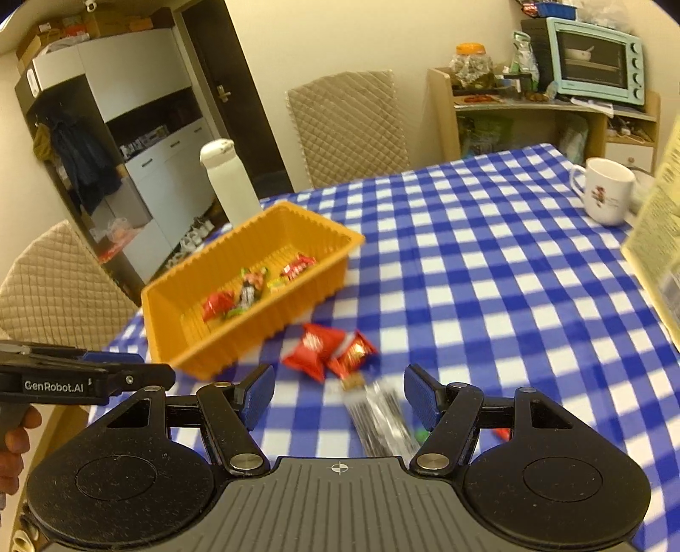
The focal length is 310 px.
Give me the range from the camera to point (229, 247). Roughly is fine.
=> 47 cm
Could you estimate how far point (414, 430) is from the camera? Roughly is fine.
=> 24 cm
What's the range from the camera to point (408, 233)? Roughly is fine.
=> 45 cm
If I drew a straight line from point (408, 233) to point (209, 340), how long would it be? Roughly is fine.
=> 31 cm
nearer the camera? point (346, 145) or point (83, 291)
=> Point (83, 291)
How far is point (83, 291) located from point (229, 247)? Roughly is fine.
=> 72 cm
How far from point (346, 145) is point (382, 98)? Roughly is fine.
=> 25 cm
